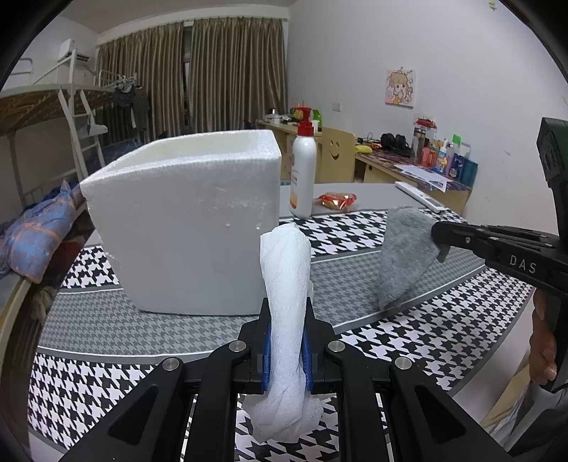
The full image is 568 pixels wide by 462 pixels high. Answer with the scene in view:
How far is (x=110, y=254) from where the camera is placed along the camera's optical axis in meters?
0.158

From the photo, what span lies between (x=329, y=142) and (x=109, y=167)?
1.276 m

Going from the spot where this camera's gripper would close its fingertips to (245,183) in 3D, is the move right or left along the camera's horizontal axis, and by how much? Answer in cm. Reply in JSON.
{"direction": "left", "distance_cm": 2.6}

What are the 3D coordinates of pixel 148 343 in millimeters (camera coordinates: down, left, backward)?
(100, 143, -179)

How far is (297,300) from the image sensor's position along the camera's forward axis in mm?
96

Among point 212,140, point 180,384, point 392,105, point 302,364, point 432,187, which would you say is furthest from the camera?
point 392,105

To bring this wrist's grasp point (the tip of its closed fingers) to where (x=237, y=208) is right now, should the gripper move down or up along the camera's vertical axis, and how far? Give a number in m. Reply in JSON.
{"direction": "up", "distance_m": 0.062}

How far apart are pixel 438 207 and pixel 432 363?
45.5cm

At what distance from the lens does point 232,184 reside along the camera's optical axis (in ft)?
0.450

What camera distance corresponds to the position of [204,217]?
14.9 cm

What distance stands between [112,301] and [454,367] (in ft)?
1.378

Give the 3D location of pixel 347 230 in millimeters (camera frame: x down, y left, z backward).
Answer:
(-31, -109, -376)

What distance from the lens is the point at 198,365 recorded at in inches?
2.65

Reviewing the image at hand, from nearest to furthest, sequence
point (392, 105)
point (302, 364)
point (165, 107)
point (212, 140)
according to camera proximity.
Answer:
1. point (302, 364)
2. point (212, 140)
3. point (392, 105)
4. point (165, 107)

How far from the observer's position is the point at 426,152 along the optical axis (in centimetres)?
98.7

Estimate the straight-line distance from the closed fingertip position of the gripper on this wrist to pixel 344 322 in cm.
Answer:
11.9

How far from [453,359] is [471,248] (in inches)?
5.53

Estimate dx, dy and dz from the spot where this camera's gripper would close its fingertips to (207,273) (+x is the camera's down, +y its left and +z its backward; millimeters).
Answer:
(-12, 68, -50)

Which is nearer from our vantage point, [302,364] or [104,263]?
[302,364]

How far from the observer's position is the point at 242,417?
0.136 metres

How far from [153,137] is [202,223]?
12.620 ft

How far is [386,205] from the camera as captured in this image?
48.0cm

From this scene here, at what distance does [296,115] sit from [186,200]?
3039 millimetres

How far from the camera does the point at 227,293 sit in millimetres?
198

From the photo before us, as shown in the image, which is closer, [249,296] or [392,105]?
[249,296]

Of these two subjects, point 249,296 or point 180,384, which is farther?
point 249,296

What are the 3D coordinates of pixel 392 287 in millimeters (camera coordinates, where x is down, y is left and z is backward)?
(40, -107, -199)
